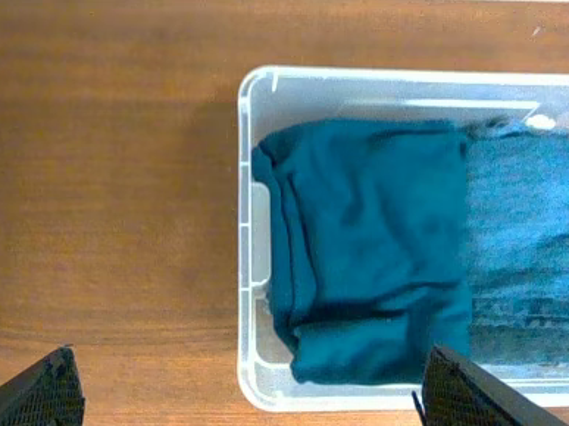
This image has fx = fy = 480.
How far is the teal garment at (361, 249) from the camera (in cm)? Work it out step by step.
Actual size ≈ 22.7 cm
Edges: (357, 121), (367, 384)
Size in the image = √((367 − 357)² + (384 − 121)²) = 263 px
Distance = focal length × actual size / size in the image = 480 × 22.7 / 263 = 41.4 cm
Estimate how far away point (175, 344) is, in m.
0.49
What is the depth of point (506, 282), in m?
0.45
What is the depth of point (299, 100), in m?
0.44
